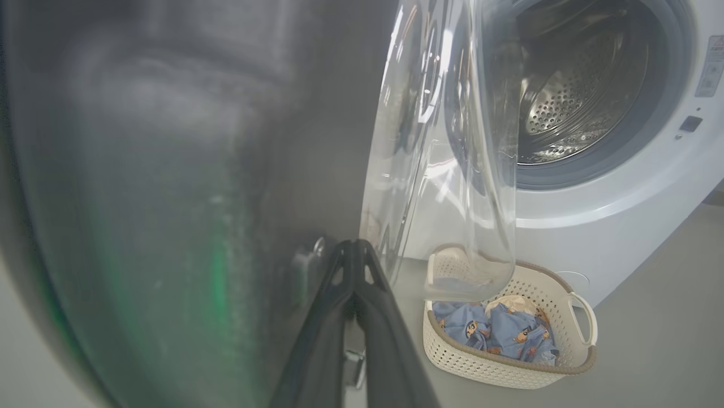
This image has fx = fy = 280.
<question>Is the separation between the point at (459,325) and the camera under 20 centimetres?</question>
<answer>No.</answer>
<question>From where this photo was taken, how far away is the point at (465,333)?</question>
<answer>Approximately 0.476 metres.</answer>
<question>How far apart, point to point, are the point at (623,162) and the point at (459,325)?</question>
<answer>Estimated: 0.385 metres.</answer>
